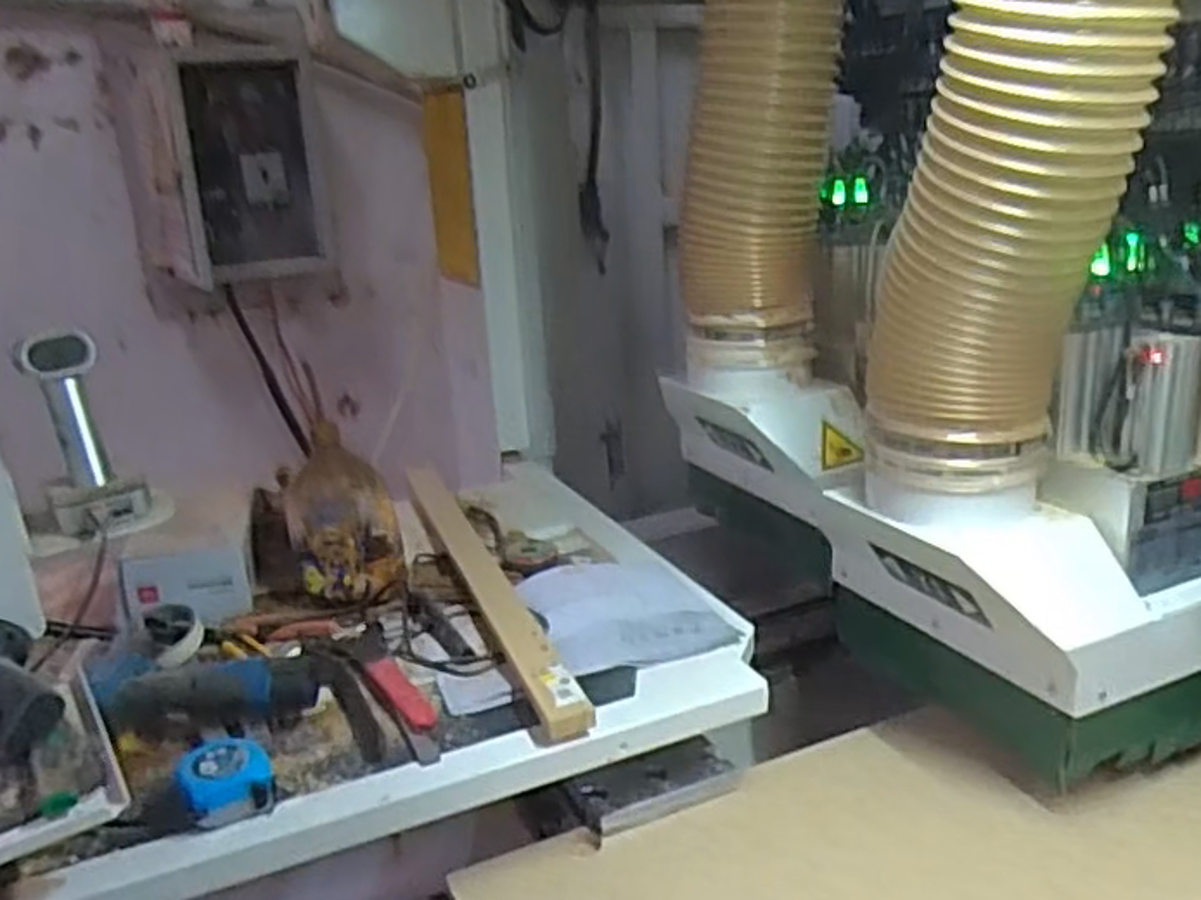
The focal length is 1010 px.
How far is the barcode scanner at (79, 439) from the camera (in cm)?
89.8
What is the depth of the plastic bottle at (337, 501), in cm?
113.7
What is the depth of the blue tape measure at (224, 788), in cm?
79.9
